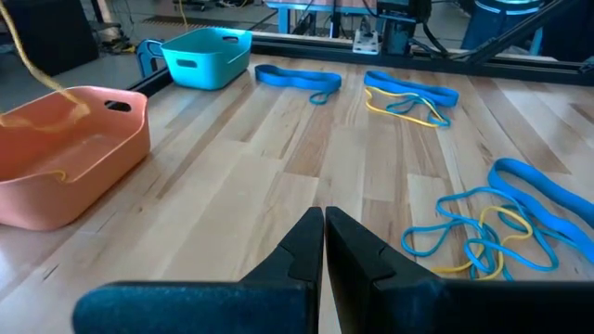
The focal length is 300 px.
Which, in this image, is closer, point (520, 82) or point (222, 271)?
point (222, 271)

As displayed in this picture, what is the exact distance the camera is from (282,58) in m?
0.601

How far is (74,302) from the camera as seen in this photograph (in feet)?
0.625

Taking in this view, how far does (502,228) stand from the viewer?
0.253 meters

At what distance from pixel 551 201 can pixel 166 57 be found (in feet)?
1.649

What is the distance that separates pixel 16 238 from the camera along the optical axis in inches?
8.99

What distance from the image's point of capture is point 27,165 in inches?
11.16

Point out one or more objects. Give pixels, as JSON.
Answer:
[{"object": "yellow band", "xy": [45, 80]}]

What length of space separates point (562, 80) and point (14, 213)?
0.776m

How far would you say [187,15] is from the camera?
4.570m

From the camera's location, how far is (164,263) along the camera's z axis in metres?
0.217

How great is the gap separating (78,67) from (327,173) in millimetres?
3571

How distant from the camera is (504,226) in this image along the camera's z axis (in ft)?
0.836

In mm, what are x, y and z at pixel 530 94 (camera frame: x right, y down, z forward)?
(386, -126, 495)

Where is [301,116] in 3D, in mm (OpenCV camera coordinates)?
(3, -72, 408)

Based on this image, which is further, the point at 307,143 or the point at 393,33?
the point at 393,33

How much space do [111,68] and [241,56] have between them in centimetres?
310.0

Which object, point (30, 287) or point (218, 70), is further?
point (218, 70)
